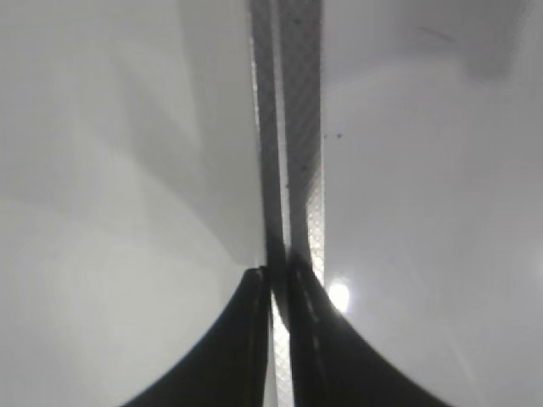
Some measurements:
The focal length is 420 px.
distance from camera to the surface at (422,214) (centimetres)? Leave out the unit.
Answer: 13.0
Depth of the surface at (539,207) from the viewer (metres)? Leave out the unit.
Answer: 0.131
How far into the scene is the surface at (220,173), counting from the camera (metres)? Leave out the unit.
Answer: 0.119
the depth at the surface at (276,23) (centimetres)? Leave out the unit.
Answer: 9.8
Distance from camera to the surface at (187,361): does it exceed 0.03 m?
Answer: Yes.
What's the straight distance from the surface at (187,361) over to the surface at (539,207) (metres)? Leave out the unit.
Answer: 0.116
